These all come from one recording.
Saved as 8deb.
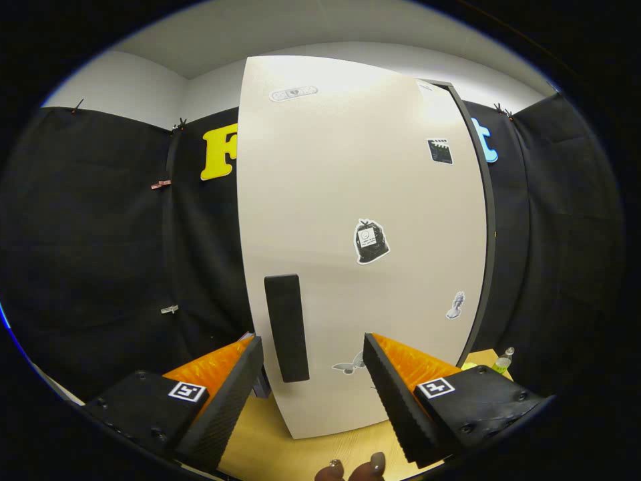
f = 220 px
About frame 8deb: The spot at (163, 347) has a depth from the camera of 71 cm.
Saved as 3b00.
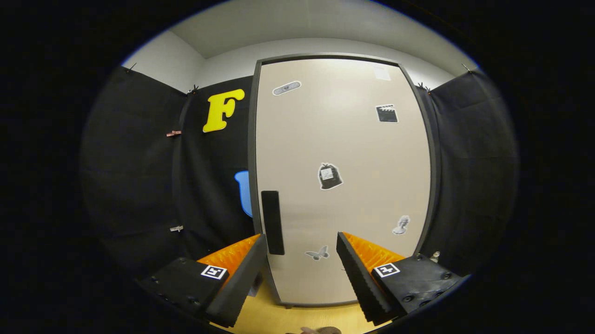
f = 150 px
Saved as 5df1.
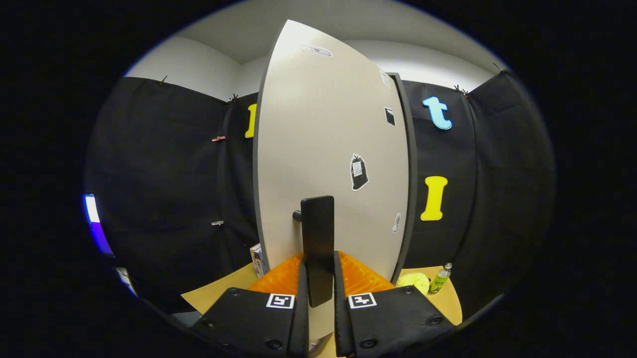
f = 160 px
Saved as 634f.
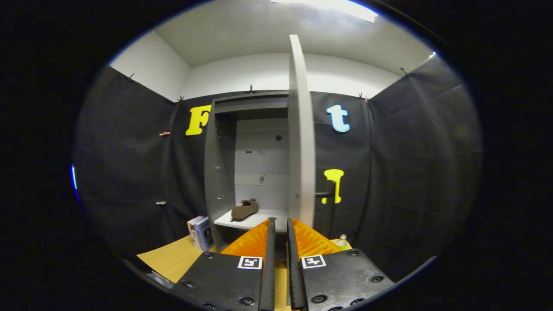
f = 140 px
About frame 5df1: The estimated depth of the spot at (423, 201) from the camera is 75 cm.
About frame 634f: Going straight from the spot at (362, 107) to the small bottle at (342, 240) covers 103 cm.
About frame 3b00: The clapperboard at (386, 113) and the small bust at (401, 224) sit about 25 cm from each other.
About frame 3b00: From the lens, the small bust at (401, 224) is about 24 cm away.
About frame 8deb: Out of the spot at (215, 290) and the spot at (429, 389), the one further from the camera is the spot at (215, 290).
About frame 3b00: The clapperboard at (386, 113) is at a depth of 24 cm.
